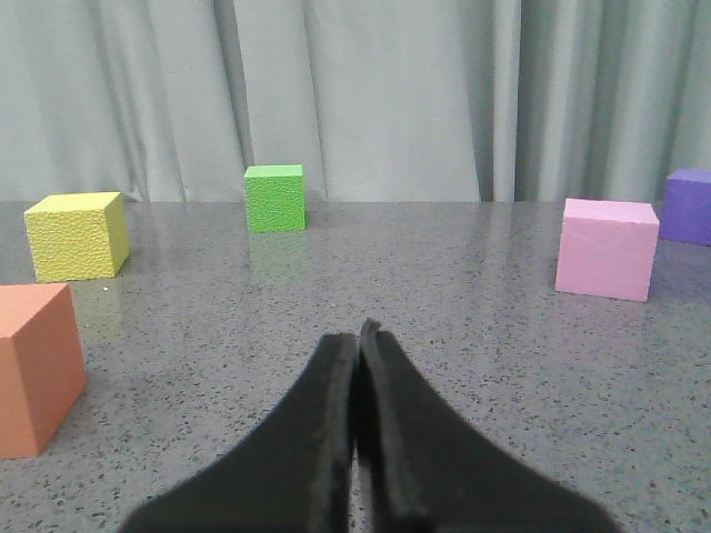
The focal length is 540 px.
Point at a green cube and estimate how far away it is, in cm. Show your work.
Location: (272, 185)
Edges: (247, 199), (305, 197)
Apparent span = sqrt((305 - 247)**2 + (199 - 197)**2) = 58 px
True span ~ 6.0 cm
Depth = focal length * true span / apparent span = 540 * 6.0 / 58 = 55.9 cm
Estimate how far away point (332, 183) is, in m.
0.709
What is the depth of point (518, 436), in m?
0.260
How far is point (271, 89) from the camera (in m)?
0.650
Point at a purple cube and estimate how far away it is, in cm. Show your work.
Location: (687, 200)
Edges: (685, 169), (685, 241)
Apparent span = 241 - 169 = 72 px
True span ~ 7.2 cm
Depth = focal length * true span / apparent span = 540 * 7.2 / 72 = 54.0 cm
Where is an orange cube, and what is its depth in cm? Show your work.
Location: (42, 376)
Edges: (43, 284), (43, 450)
Apparent span = 450 - 284 = 166 px
True span ~ 8.1 cm
Depth = focal length * true span / apparent span = 540 * 8.1 / 166 = 26.3 cm
